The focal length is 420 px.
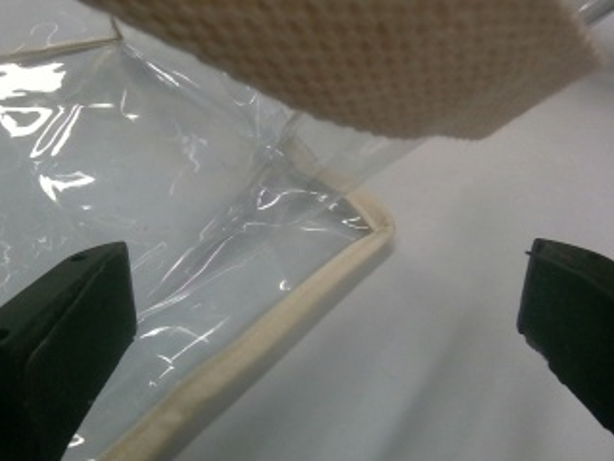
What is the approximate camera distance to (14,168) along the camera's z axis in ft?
0.60

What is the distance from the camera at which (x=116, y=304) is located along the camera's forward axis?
0.257 ft

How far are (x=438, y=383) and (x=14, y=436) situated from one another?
0.13 metres

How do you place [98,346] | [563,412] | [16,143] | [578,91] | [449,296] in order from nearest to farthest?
[98,346] < [563,412] < [449,296] < [16,143] < [578,91]

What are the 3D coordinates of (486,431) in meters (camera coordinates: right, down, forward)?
(0.057, 0.064, 0.136)

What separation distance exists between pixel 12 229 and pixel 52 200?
0.02m

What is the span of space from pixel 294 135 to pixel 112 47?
0.15 m

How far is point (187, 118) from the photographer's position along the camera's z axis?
0.23 meters

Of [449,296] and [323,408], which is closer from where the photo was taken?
[323,408]

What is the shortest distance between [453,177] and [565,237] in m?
0.06

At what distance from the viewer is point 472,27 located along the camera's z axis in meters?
0.05

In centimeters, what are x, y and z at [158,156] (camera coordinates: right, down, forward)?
(-7.4, -3.7, 20.3)

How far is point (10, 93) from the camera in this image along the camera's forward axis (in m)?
0.22

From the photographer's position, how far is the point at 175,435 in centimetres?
11.5

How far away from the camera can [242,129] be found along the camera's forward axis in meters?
0.23

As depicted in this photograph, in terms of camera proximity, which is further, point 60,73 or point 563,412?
point 60,73

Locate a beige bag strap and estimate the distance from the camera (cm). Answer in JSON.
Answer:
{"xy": [377, 58], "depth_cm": 4.7}

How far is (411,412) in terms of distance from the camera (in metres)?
0.14
